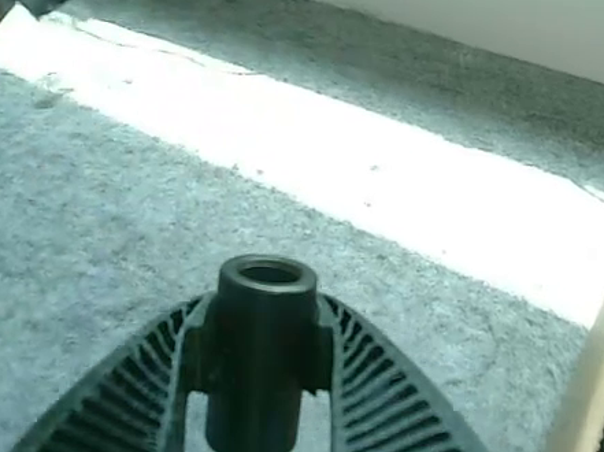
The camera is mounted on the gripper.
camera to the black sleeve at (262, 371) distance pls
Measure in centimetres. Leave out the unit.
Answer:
11.9
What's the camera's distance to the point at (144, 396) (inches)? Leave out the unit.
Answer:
3.8
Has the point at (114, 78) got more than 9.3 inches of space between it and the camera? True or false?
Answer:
True.
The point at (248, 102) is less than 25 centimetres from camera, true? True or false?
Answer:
False.
